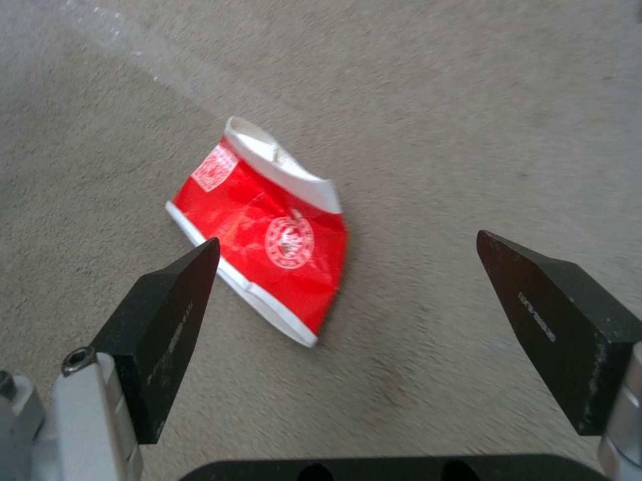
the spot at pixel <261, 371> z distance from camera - 9.8 inches
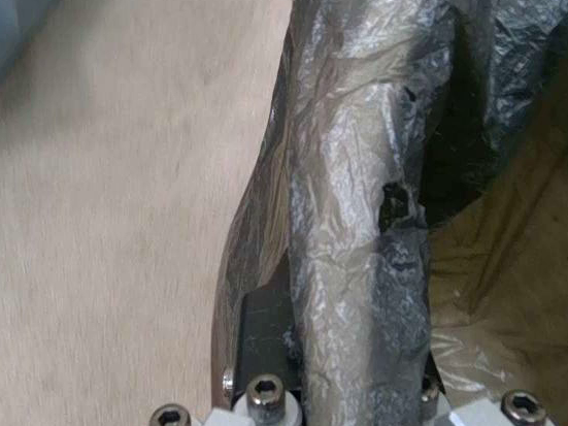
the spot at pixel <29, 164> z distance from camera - 21.5 inches
